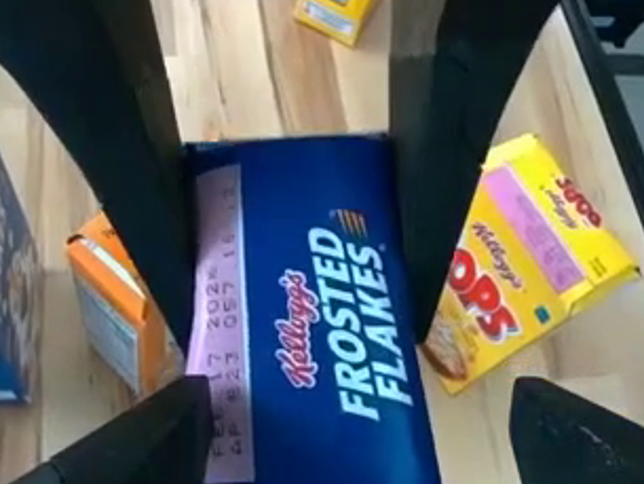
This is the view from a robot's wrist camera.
> Checking: how far is the spot at column 220, row 351 from my camera right now?
approximately 110 millimeters
> Can you see whether the spot at column 85, row 17 or the spot at column 248, row 41 is farther from the camera?
the spot at column 248, row 41
> What distance separates the spot at column 379, row 246 from the camera?
approximately 119 millimeters
